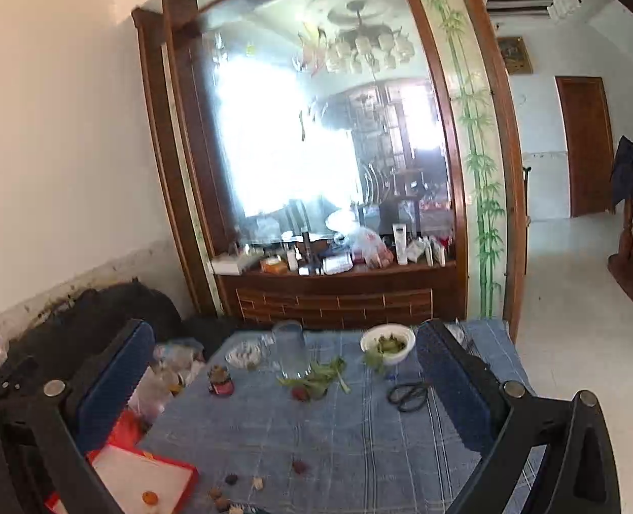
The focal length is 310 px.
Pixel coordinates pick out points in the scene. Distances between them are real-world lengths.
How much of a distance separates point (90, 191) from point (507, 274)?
83.27 inches

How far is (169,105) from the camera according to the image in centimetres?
151.5

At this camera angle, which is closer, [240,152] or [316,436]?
[316,436]

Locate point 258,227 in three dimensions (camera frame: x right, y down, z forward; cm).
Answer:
(-31.4, -16.2, 168.6)

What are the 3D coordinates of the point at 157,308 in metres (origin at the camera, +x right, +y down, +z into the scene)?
(-0.842, 0.290, 1.513)

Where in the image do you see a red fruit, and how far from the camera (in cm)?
(300,394), 72.6 cm

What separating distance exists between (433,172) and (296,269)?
0.748 meters

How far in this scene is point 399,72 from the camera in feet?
3.737

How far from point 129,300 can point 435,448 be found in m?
1.481

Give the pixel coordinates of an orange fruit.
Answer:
[150,499]

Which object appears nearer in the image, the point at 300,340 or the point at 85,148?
the point at 300,340

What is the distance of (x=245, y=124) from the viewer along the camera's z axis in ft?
4.884

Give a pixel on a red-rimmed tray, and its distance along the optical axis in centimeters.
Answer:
(181,470), 50.8 centimeters

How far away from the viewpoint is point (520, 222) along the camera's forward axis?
102.5 centimetres

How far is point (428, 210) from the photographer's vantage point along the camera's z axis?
128.7cm

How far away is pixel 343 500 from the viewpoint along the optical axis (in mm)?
436

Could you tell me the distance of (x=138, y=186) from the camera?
1650mm

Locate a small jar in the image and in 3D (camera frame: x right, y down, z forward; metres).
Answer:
[220, 381], at (-0.246, 0.335, 0.755)

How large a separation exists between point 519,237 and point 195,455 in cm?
127.4

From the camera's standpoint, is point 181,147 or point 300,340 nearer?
point 300,340

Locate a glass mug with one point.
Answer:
(290,351)

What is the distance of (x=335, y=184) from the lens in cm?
140.9
